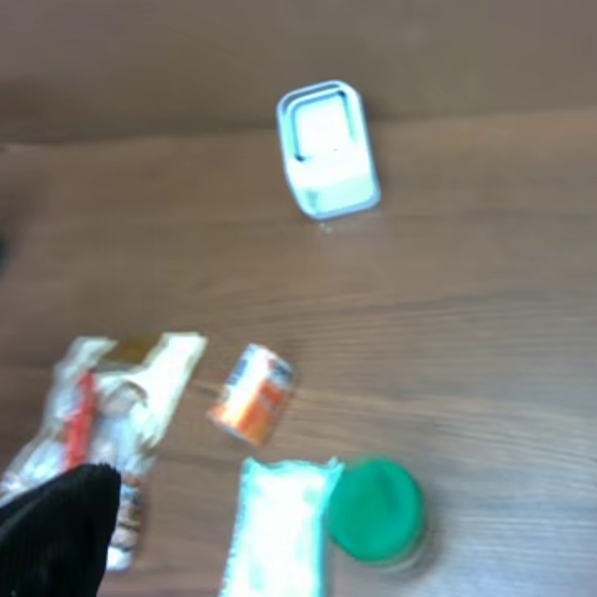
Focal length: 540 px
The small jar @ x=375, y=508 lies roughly 27.4 centimetres from the fingertips.
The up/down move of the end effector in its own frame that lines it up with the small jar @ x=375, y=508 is 19.9 centimetres down.
